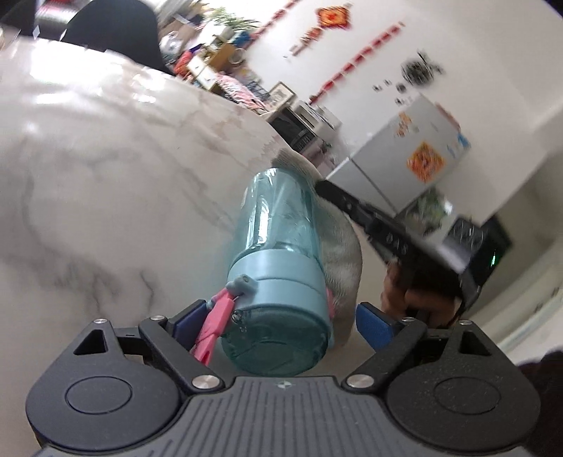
Operator: Distance from pixel (385, 118) to pixel (430, 124)? Report lengths in cm.
Robot: 65 centimetres
Operator: How far off is pixel (439, 341) from whoever took this picture? Report lengths in cm.
Robot: 8 centimetres
Operator: Tell me the distance from the camera to pixel (430, 124). Report lengths in cm.
Robot: 162 centimetres
Operator: Distance to pixel (385, 118) exceeds distance to pixel (148, 187) by how much? Report lengths in cm.
Robot: 198 centimetres
Operator: How far would I have to move to get from pixel (259, 31) to pixel (148, 187) in a straight line? Report lengths in cm.
Robot: 365 centimetres
Operator: Can you measure pixel (202, 83) to pixel (439, 341)? Report lengths in cm.
Robot: 345 centimetres
Operator: Is pixel (365, 98) at a shallower depth than pixel (202, 83)? Write 1 for yes and 0 for no.
Robot: 1
Operator: From where this photo was taken, how far away is pixel (259, 31)? Report lengths in cm.
Robot: 258 centimetres
